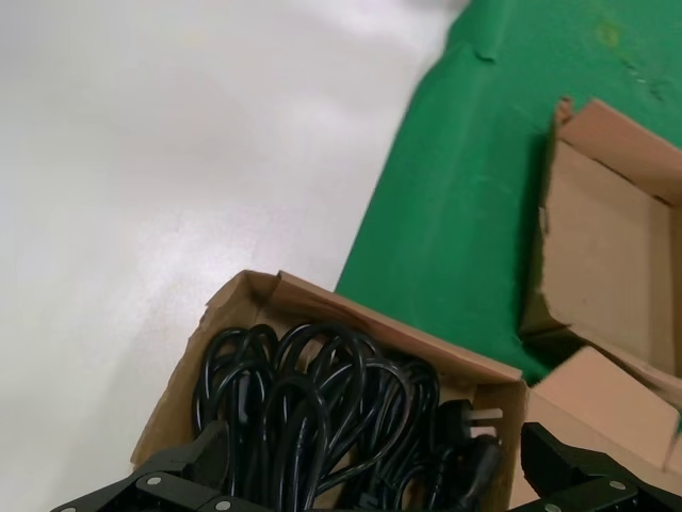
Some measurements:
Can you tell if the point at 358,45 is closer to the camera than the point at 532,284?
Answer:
no
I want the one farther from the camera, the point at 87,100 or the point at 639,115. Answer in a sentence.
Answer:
That's the point at 639,115.
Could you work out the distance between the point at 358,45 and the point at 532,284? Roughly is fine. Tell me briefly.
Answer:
~286 mm
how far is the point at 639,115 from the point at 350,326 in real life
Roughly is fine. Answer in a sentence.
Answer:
That's roughly 505 mm.
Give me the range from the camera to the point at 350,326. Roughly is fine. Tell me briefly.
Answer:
276 mm.
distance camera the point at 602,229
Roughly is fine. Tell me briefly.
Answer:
Estimated at 430 mm.
